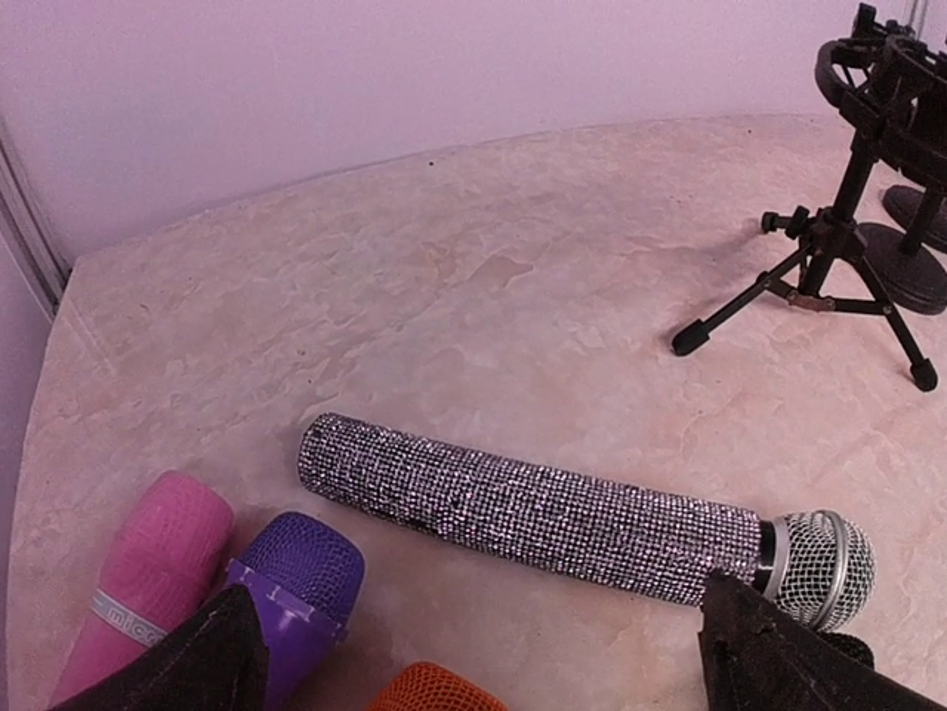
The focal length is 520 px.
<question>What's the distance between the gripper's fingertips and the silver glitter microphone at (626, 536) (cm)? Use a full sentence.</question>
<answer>The silver glitter microphone at (626, 536) is located 9.7 cm from the end effector's fingertips.</answer>
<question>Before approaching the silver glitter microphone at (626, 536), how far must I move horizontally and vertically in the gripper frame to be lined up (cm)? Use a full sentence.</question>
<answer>Aligning the claw with the silver glitter microphone at (626, 536) in the gripper's frame takes 5.3 cm to the right and 4.7 cm down.</answer>
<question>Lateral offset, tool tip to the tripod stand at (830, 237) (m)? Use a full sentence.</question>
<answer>Relative to the jaws, the side-to-side position of the tripod stand at (830, 237) is 0.205 m to the right.</answer>
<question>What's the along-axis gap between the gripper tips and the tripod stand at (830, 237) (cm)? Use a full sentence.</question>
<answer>The approach depth from the fingertips to the tripod stand at (830, 237) is about 19.0 cm.</answer>
